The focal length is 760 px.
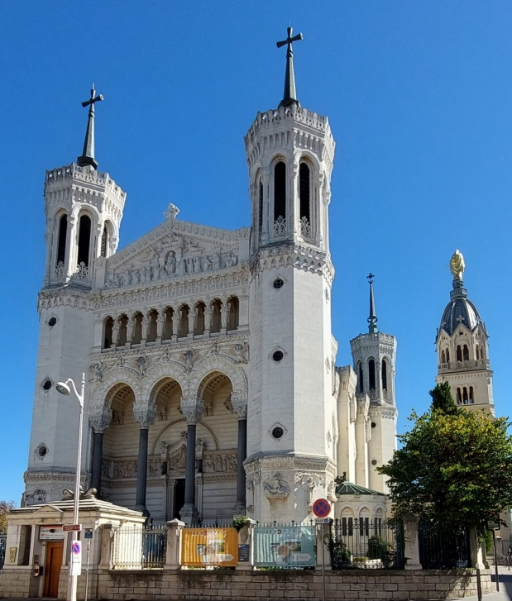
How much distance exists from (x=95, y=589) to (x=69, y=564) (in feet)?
5.52

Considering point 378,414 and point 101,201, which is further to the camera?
point 378,414

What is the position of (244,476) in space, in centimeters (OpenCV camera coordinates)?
(-62, 941, 4067)

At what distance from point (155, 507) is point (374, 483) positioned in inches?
970

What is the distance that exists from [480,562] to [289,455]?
10.6 m

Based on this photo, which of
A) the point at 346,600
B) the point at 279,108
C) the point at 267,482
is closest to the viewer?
the point at 346,600

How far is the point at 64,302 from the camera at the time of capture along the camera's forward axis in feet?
153

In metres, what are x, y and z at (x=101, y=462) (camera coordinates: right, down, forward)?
(-9.07, 9.51, 44.64)

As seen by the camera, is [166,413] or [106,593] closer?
[106,593]

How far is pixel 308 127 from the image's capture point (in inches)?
1730

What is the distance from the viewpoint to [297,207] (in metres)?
42.2

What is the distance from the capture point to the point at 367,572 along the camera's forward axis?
25.2m

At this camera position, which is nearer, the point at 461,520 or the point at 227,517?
the point at 461,520

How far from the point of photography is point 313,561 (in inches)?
1049

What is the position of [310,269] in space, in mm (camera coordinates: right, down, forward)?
(2941, -1694, 41153)

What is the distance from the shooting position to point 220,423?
45.2 meters

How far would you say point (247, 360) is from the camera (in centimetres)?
4175

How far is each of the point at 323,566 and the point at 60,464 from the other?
889 inches

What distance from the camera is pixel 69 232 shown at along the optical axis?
48173 mm

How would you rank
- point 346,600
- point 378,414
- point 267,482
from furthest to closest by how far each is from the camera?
1. point 378,414
2. point 267,482
3. point 346,600

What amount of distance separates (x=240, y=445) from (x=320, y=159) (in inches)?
661

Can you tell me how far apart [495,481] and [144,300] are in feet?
80.0

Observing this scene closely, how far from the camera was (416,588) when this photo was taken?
25.0 metres
